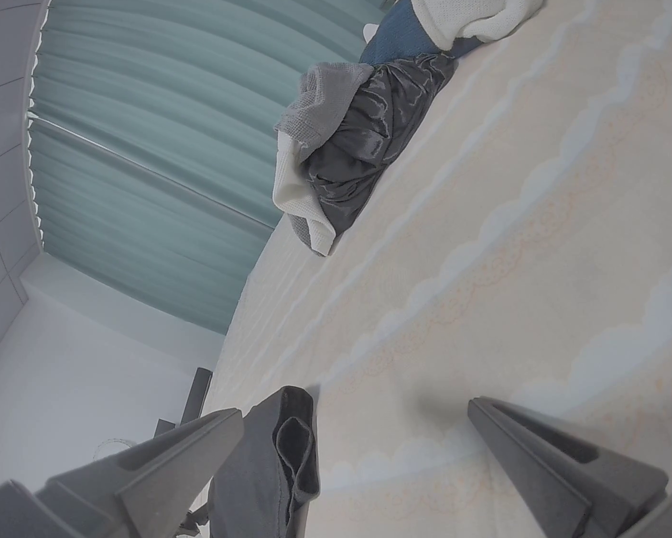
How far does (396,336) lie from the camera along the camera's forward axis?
0.137 meters

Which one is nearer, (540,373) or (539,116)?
(540,373)

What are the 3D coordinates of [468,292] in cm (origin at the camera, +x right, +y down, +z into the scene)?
(6.1, 1.0, 10.6)

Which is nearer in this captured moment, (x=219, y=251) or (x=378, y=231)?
(x=378, y=231)

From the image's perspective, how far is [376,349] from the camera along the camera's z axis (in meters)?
0.148

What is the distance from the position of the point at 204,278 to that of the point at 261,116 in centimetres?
148.6

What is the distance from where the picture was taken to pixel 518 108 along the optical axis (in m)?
0.116

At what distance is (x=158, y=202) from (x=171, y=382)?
69.57 inches

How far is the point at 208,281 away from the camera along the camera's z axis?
2167 millimetres

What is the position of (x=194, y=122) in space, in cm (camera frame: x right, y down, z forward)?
(-89.2, -92.7, 131.8)

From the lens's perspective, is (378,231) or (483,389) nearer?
(483,389)

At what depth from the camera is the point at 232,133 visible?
4.558 ft

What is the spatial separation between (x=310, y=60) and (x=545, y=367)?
1608 mm

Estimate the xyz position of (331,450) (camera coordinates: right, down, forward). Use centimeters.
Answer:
(-0.4, 11.9, 13.8)

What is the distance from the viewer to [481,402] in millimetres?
73

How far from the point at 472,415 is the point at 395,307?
83mm

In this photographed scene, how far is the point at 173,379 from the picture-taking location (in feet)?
7.103

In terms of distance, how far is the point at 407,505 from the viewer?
7.6cm

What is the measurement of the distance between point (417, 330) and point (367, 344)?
1.79 inches

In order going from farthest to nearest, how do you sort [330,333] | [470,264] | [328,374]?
[330,333], [328,374], [470,264]

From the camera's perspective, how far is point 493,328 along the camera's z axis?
0.087m

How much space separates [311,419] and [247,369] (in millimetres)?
352

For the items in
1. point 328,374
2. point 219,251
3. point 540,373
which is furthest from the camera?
point 219,251
